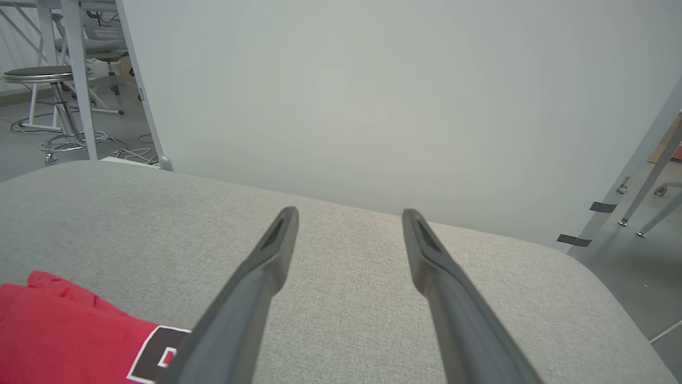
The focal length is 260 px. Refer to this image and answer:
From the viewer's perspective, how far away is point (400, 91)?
1.758 ft

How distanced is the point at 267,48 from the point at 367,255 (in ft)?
1.65

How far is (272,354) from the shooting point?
237 mm

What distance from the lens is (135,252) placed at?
0.33 meters

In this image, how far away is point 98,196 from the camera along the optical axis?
1.419ft

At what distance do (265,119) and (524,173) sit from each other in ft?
2.00

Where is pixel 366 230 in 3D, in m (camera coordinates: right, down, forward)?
(0.043, 0.063, 0.414)

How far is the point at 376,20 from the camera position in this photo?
48.8 centimetres

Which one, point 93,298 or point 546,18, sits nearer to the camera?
point 93,298

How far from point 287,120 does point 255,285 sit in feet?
2.04

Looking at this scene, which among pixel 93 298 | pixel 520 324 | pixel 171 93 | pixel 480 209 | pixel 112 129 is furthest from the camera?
pixel 112 129

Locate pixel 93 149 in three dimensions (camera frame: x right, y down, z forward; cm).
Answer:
(-111.5, -18.9, 114.6)

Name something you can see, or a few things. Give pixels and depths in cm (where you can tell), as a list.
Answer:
- garment (70,335): 20.5 cm
- stool (38,78)

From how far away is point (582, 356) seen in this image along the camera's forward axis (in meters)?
0.26

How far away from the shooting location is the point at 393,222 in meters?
0.45

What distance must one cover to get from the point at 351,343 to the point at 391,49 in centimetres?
50.0

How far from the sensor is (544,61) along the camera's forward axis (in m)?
0.44

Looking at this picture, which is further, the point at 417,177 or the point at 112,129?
the point at 112,129
